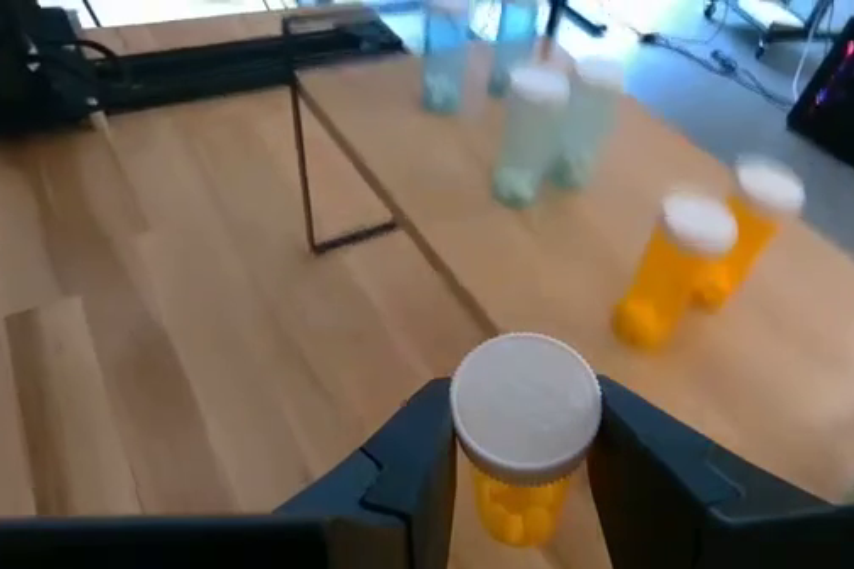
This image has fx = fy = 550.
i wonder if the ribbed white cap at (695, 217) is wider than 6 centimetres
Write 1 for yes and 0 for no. 0
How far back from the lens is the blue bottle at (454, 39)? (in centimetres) 30 centimetres
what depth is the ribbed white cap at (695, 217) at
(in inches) 7 inches
